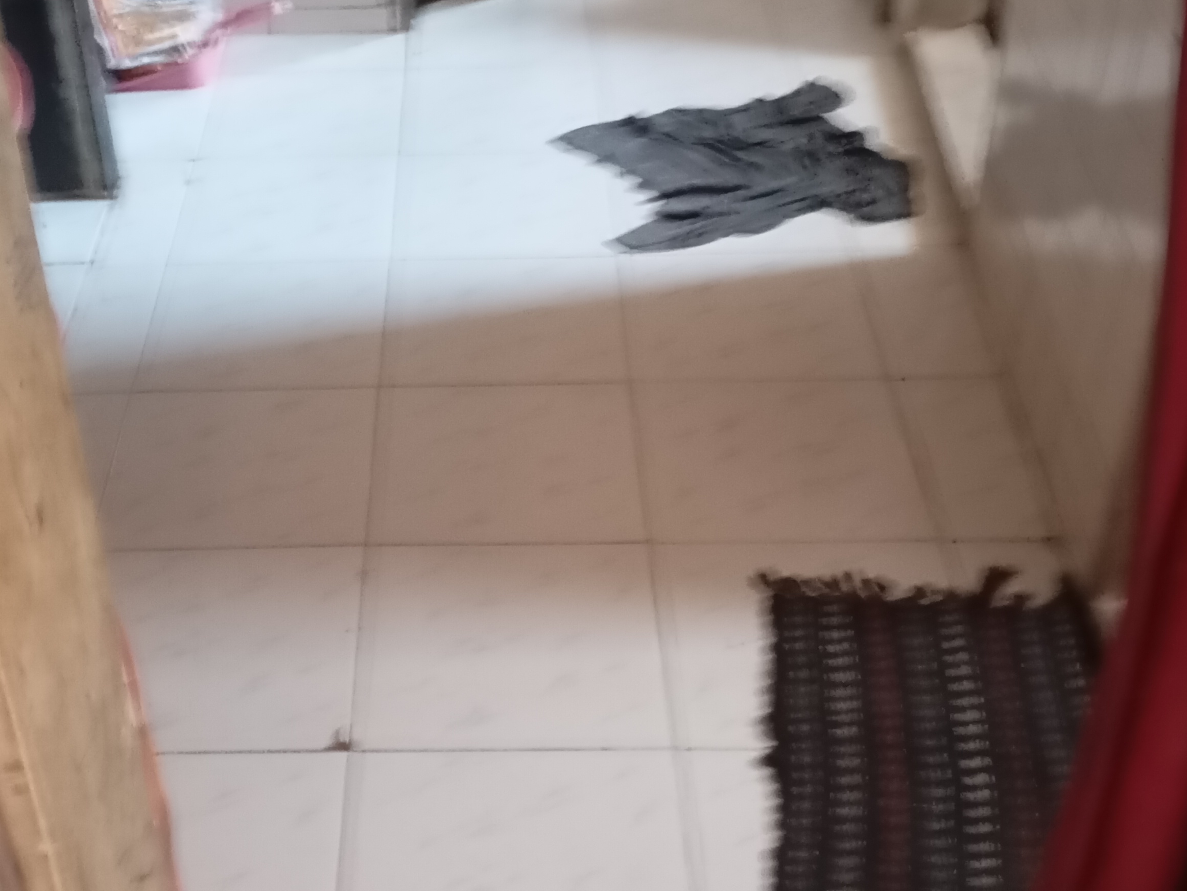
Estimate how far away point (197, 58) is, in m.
2.723
